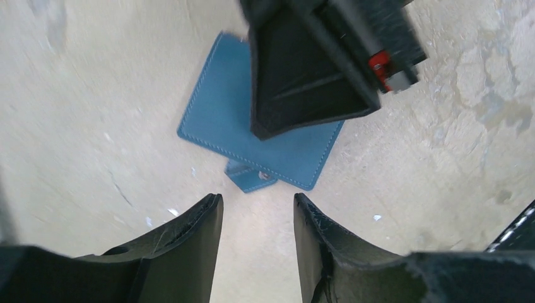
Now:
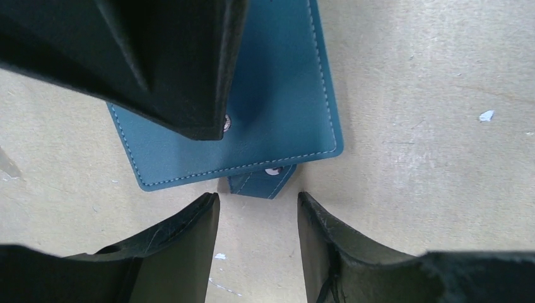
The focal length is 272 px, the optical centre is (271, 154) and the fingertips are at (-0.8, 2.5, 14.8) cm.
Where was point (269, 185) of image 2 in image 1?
[251, 183]
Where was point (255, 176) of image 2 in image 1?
[250, 172]
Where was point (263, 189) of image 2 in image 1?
[247, 183]
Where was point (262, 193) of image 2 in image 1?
[244, 185]
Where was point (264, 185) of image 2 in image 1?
[249, 181]
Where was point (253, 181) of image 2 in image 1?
[246, 174]
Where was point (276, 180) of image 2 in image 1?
[258, 182]
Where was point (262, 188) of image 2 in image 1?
[246, 182]
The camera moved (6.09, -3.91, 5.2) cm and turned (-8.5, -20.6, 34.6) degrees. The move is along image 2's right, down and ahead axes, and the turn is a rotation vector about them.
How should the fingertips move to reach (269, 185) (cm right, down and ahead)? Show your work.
Match in image 1: (251, 183)
Lens distortion: small
Corrected for the turn = (251, 183) rotated by (8.5, 20.6, -34.6) degrees = (354, 122)
Parallax in x = 354 - 269 = 85 px
Pixels from centre = 354 - 271 = 83 px
Depth = (focal length * move right - pixels from centre * move ahead) / parallax = (272 * 6.09 - 83 * 5.2) / 85 = (1656.48 - 431.6) / 85 = 1224.88 / 85 = 14.4 cm
Right of the camera = (x - centre x) * depth / focal length = (269 - 271) * 14.4 / 272 = -0.1 cm
Down from the camera = (y - centre y) * depth / focal length = (185 - 154) * 14.4 / 272 = 1.6 cm
From the fingertips = (right, down, depth) - fingertips = (-0.1, 1.6, 14.4) - (-0.8, 2.5, 14.8) = (0.7, -0.9, -0.4) cm
Between the fingers? yes
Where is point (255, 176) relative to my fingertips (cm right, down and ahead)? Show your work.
Match in image 1: (250, 172)
Lens distortion: small
Corrected for the turn = (250, 172) rotated by (8.5, 20.6, -34.6) degrees = (346, 113)
Parallax in x = 346 - 255 = 91 px
Pixels from centre = 346 - 271 = 75 px
Depth = (focal length * move right - pixels from centre * move ahead) / parallax = (272 * 6.09 - 75 * 5.2) / 91 = (1656.48 - 390) / 91 = 1266.48 / 91 = 13.9 cm
Right of the camera = (x - centre x) * depth / focal length = (255 - 271) * 13.9 / 272 = -0.8 cm
Down from the camera = (y - centre y) * depth / focal length = (176 - 154) * 13.9 / 272 = 1.1 cm
From the fingertips = (right, down, depth) - fingertips = (-0.8, 1.1, 13.9) - (-0.8, 2.5, 14.8) = (0.0, -1.4, -0.9) cm
Between the fingers? maybe
